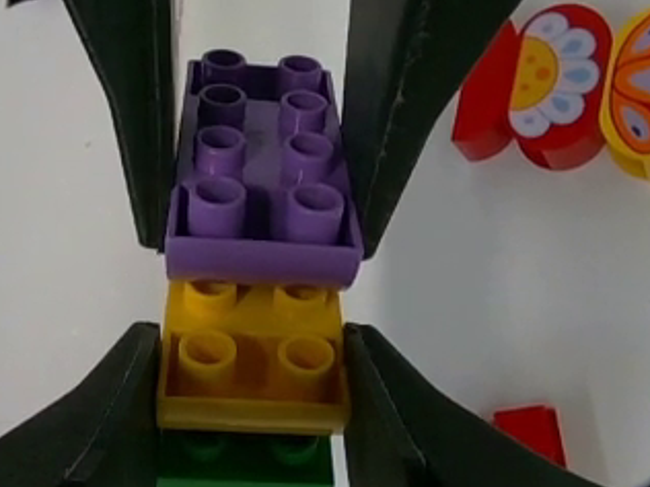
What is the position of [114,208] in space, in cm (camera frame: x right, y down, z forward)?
(-11.8, -2.0, 44.5)

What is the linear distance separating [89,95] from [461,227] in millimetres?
237

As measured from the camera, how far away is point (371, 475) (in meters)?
0.11

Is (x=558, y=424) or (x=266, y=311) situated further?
(x=558, y=424)

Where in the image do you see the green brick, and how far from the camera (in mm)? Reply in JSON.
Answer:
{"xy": [247, 475], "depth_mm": 140}

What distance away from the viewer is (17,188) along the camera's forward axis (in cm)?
47.7

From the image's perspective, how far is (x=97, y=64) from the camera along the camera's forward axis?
115 millimetres

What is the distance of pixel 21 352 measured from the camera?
450mm

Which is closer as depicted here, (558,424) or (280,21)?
(558,424)

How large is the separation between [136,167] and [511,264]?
25.4 cm

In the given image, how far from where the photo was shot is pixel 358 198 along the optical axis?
5.65 inches

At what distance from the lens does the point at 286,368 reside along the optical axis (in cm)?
13.0

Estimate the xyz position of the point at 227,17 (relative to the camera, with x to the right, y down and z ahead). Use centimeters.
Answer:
(-5.5, -12.6, 44.7)

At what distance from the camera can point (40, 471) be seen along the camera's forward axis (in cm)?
8.2

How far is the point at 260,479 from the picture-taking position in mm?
140

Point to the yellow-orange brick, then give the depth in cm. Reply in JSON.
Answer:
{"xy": [249, 356], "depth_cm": 13.4}

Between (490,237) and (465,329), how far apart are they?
0.139 ft

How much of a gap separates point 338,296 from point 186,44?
1.124 ft

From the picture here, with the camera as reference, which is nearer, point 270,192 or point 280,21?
point 270,192
